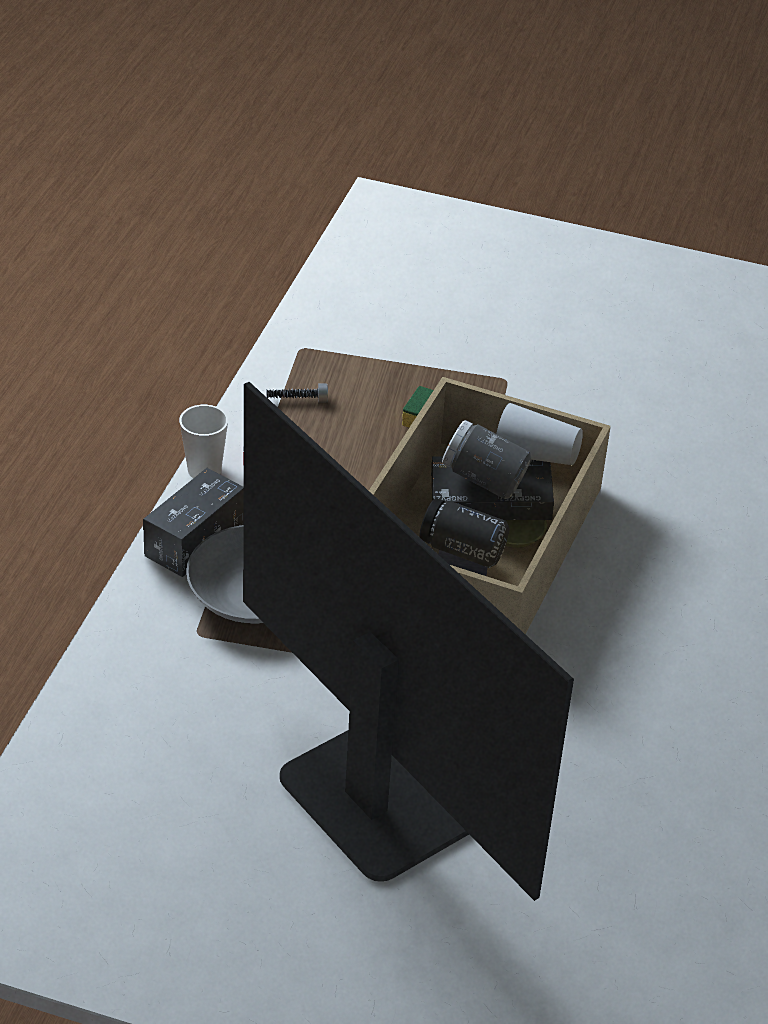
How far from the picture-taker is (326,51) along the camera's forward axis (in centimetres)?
547.7

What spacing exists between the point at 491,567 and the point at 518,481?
0.418 ft

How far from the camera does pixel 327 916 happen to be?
8.058 ft

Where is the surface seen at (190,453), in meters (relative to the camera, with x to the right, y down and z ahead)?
(-0.280, -0.085, 2.992)

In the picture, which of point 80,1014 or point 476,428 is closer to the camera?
point 80,1014

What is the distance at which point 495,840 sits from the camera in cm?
236.8

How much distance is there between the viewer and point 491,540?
9.198 ft

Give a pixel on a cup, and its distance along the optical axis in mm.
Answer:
[540,435], 2928 mm

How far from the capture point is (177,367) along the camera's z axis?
4.447m

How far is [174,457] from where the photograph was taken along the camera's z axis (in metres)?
4.226

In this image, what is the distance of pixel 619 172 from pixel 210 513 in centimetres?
252.7

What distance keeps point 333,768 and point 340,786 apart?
0.031 meters

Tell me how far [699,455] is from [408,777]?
79.9cm

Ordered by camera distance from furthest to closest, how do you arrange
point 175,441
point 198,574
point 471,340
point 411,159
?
1. point 411,159
2. point 175,441
3. point 471,340
4. point 198,574

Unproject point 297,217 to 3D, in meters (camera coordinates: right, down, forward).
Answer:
(-0.204, -0.696, 4.892)

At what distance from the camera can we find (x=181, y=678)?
8.961 ft

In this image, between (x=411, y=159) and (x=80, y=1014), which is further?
(x=411, y=159)

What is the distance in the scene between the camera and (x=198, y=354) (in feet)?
14.710
